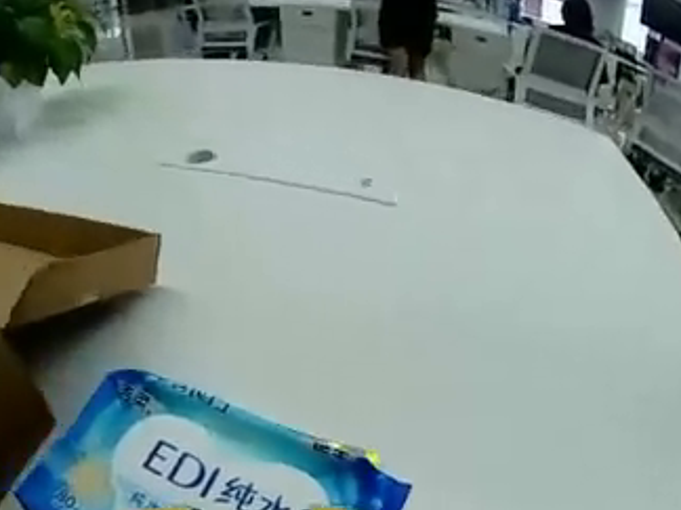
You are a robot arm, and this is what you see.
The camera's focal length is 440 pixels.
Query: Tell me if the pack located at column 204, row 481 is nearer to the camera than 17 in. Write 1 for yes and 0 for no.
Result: 1
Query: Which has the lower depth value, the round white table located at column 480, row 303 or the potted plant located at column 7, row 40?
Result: round white table
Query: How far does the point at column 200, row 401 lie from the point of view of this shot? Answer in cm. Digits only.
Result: 21.2
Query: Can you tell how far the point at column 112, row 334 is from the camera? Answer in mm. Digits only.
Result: 292
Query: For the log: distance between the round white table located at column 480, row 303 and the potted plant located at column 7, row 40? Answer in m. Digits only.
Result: 0.778
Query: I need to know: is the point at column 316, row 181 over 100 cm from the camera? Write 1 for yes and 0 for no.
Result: 0
